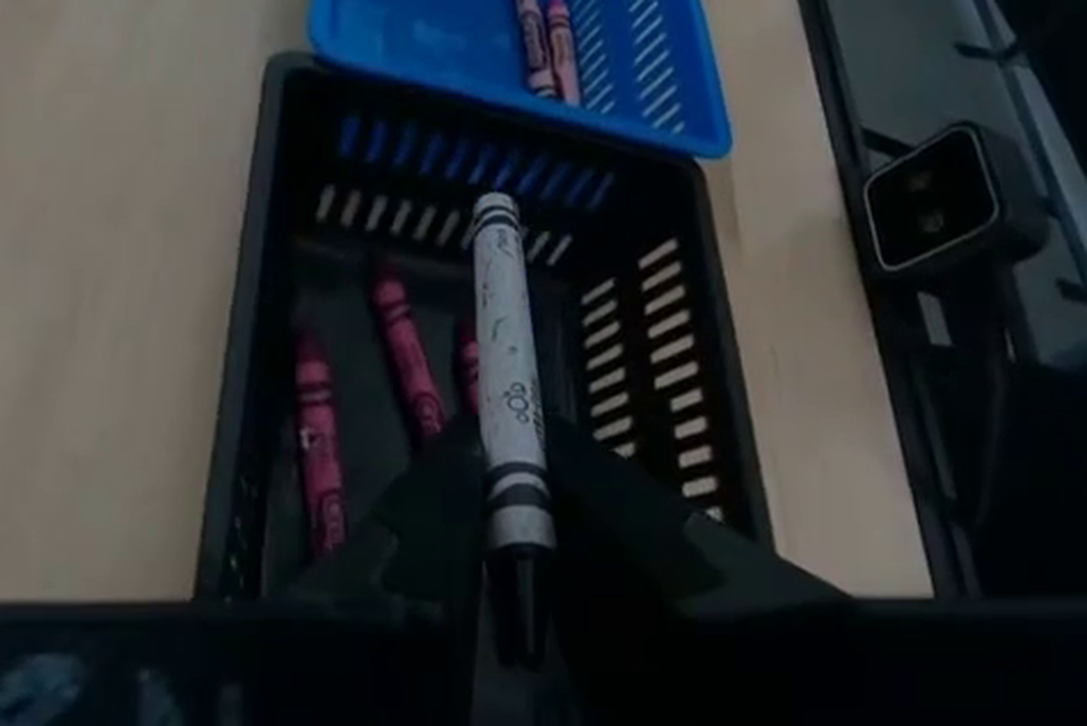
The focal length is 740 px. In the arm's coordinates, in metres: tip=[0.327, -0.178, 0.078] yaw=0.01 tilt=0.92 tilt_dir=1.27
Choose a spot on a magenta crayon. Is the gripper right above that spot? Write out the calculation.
Magenta crayon: at (312, 369)
Where the gripper would land: (363, 559)
Offset right in the image: about -0.018 m
Offset up in the image: about 0.042 m
Image right, in the arm's axes = (cos(yaw), sin(yaw)) = (cos(0.01), sin(0.01)) = (1.000, 0.010)
Image up, in the arm's axes = (-sin(yaw), cos(yaw)) = (-0.010, 1.000)
Move = offset right * image right + offset up * image up = -0.018 * (1.000, 0.010) + 0.042 * (-0.010, 1.000) = (-0.018, 0.042) m
Goal = tip + move = (0.327, -0.178) + (-0.018, 0.042) = (0.309, -0.136) m
Length of the move = sqrt((-0.018)^2 + 0.042^2) = 0.046 m
Lined up (within 0.02 m)? 0.046 >= 0.02, so no
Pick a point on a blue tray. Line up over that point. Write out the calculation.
Blue tray: at (413, 19)
Where the gripper would land: (363, 559)
Offset right in the image: about 0.005 m
Offset up in the image: about 0.177 m
Image right, in the arm's axes = (cos(yaw), sin(yaw)) = (cos(0.01), sin(0.01)) = (1.000, 0.010)
Image up, in the arm's axes = (-sin(yaw), cos(yaw)) = (-0.010, 1.000)
Move = offset right * image right + offset up * image up = 0.005 * (1.000, 0.010) + 0.177 * (-0.010, 1.000) = (0.003, 0.177) m
Goal = tip + move = (0.327, -0.178) + (0.003, 0.177) = (0.330, -0.001) m
Length of the move = sqrt(0.003^2 + 0.177^2) = 0.177 m
Lined up before moving (within 0.02 m)? 0.177 >= 0.02, so no
